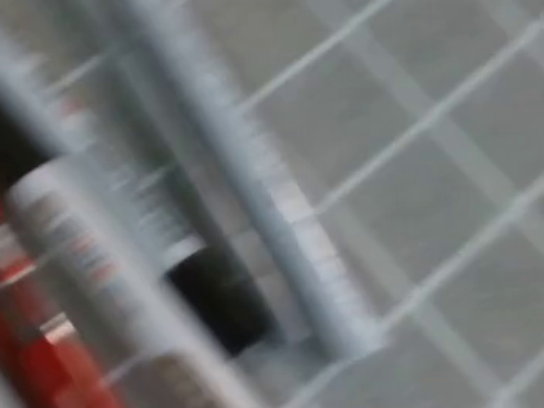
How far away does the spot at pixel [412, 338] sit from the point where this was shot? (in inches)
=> 11.1 inches
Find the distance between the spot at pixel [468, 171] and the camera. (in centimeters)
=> 29.5 centimeters
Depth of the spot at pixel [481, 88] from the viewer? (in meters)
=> 0.302 meters
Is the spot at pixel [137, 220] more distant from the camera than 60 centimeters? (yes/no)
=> No
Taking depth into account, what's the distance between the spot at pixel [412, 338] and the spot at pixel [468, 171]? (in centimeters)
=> 5.7 centimeters
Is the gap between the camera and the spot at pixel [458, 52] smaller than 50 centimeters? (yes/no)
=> Yes
